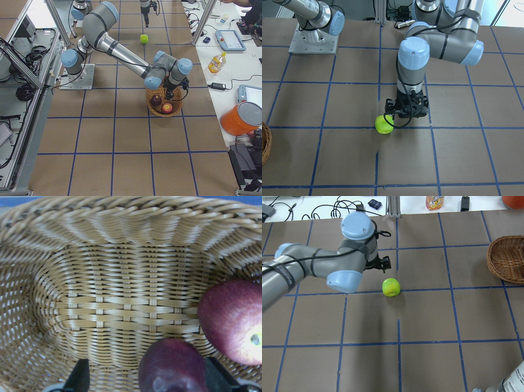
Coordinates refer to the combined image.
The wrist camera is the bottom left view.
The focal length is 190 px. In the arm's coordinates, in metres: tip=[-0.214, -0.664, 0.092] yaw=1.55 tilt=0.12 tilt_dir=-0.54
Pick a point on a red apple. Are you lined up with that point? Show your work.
Red apple: at (233, 323)
Where the gripper would land: (145, 326)
Gap right in the image ≈ 0.075 m
Gap up in the image ≈ 0.030 m
Image right, in the arm's axes = (cos(yaw), sin(yaw)) = (cos(1.55), sin(1.55)) = (0.021, 1.000)
Image up, in the arm's axes = (-sin(yaw), cos(yaw)) = (-1.000, 0.021)
Move = gap right × image right + gap up × image up = 0.075 × (0.021, 1.000) + 0.030 × (-1.000, 0.021) = (-0.028, 0.076) m
Goal = tip + move = (-0.214, -0.664) + (-0.028, 0.076) = (-0.242, -0.588) m
Length of the move = √((-0.028)² + 0.076²) = 0.081 m
Lined up (within 0.02 m)? 0.081 ≥ 0.02, so no
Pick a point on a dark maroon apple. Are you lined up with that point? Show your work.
Dark maroon apple: at (172, 368)
Where the gripper would land: (145, 326)
Gap right in the image ≈ 0.026 m
Gap up in the image ≈ -0.020 m
Image right, in the arm's axes = (cos(yaw), sin(yaw)) = (cos(1.55), sin(1.55)) = (0.021, 1.000)
Image up, in the arm's axes = (-sin(yaw), cos(yaw)) = (-1.000, 0.021)
Move = gap right × image right + gap up × image up = 0.026 × (0.021, 1.000) + (-0.020) × (-1.000, 0.021) = (0.021, 0.026) m
Goal = tip + move = (-0.214, -0.664) + (0.021, 0.026) = (-0.193, -0.638) m
Length of the move = √(0.021² + 0.026²) = 0.033 m
Lined up (within 0.02 m)? 0.033 ≥ 0.02, so no
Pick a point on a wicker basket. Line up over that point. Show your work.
Wicker basket: at (123, 298)
Where the gripper would land: (145, 326)
Gap right in the image ≈ -0.026 m
Gap up in the image ≈ 0.037 m
Image right, in the arm's axes = (cos(yaw), sin(yaw)) = (cos(1.55), sin(1.55)) = (0.021, 1.000)
Image up, in the arm's axes = (-sin(yaw), cos(yaw)) = (-1.000, 0.021)
Move = gap right × image right + gap up × image up = -0.026 × (0.021, 1.000) + 0.037 × (-1.000, 0.021) = (-0.038, -0.025) m
Goal = tip + move = (-0.214, -0.664) + (-0.038, -0.025) = (-0.252, -0.689) m
Length of the move = √((-0.038)² + (-0.025)²) = 0.045 m
Lined up already (within 0.02 m)? 0.045 ≥ 0.02, so no
